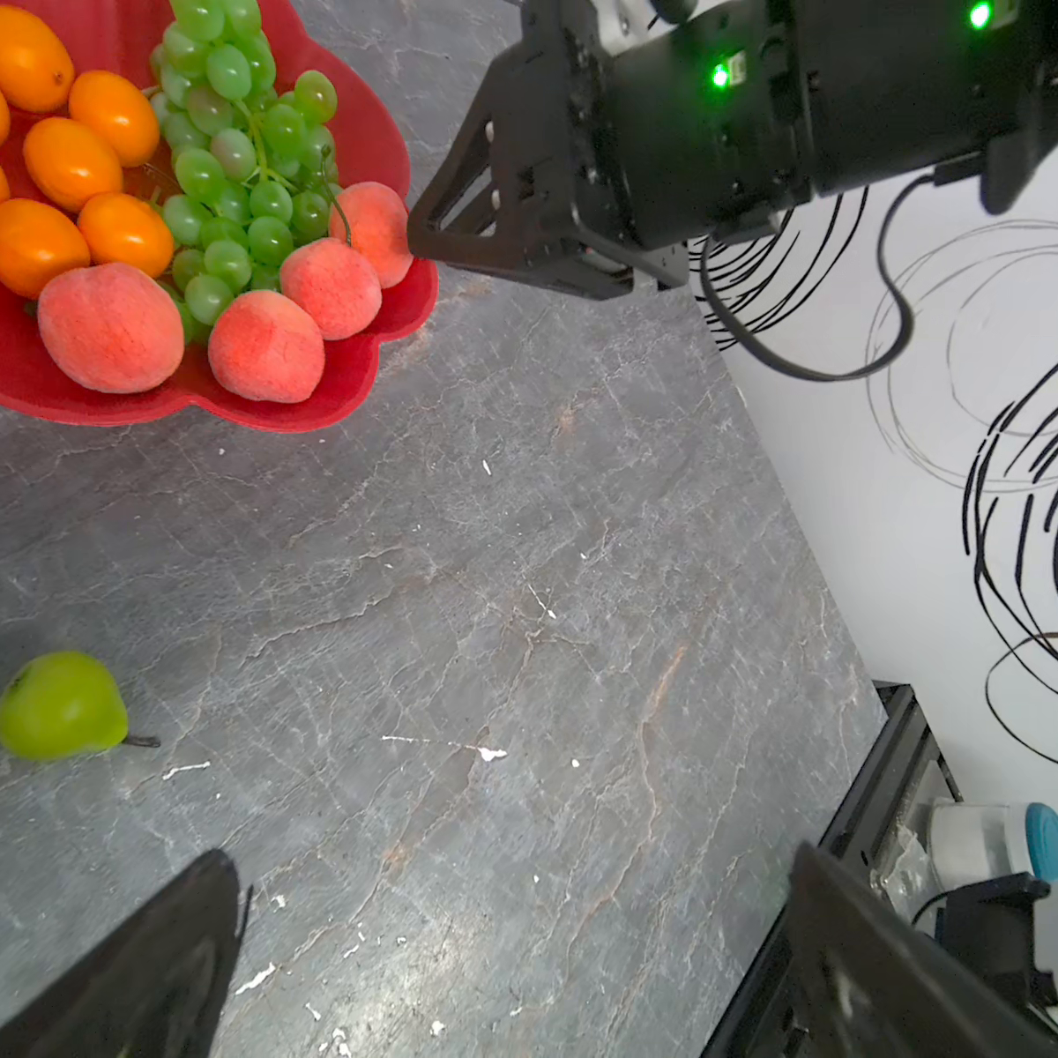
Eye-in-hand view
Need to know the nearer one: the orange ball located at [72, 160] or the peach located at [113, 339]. The peach
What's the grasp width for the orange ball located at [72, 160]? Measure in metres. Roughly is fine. 0.03 metres
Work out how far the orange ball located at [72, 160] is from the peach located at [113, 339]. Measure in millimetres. 95 millimetres
